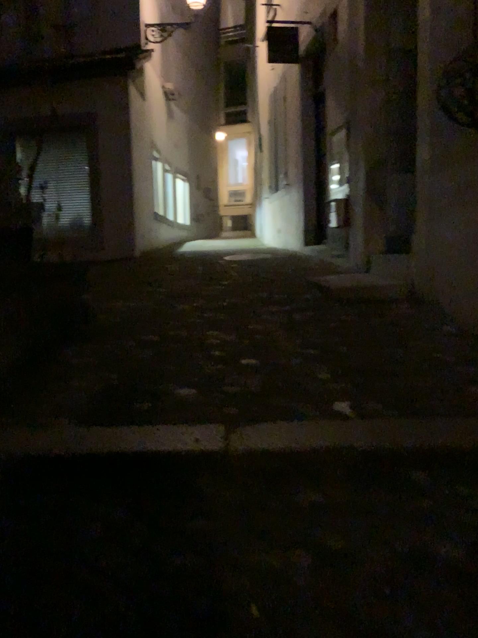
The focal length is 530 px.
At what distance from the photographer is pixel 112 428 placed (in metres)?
2.20

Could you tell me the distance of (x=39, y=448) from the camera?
2.05 m

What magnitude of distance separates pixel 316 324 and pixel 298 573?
2302mm

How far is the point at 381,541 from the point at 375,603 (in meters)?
0.24

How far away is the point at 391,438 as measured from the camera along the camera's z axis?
7.04ft

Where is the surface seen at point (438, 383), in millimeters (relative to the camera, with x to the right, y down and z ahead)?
(1016, 364, 2686)

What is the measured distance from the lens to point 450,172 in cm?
362

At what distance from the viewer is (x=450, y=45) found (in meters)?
3.62

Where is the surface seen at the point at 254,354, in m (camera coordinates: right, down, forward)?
(0.09, 0.25, 3.12)

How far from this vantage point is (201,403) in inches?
96.7

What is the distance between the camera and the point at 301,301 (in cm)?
431

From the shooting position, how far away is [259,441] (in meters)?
2.11

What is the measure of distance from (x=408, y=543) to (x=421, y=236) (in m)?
2.96

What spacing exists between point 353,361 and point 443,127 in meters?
1.88

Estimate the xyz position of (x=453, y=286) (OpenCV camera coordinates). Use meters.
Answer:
(1.48, -0.17, 3.63)

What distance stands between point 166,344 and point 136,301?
3.57 feet

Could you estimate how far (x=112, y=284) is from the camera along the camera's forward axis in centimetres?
485
